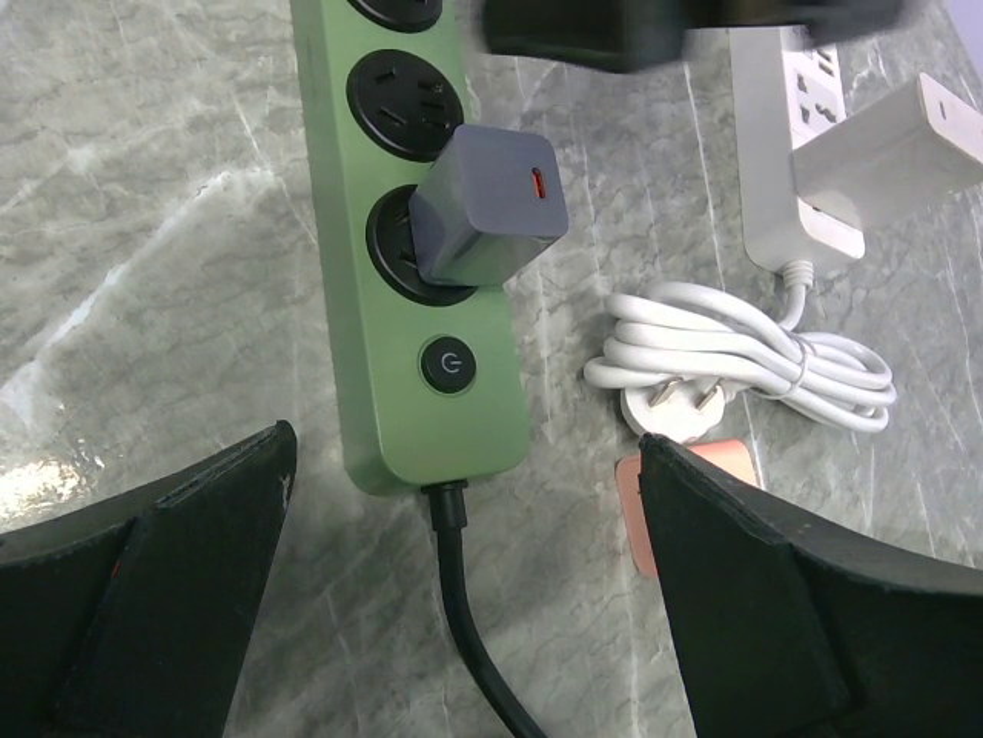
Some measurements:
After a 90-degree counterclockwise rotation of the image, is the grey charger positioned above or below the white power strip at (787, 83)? Below.
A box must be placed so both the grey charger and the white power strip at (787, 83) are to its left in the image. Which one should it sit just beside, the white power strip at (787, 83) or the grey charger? The white power strip.
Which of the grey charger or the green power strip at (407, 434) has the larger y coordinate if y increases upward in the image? The grey charger.
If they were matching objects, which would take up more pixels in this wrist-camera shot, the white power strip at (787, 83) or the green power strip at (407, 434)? The green power strip.
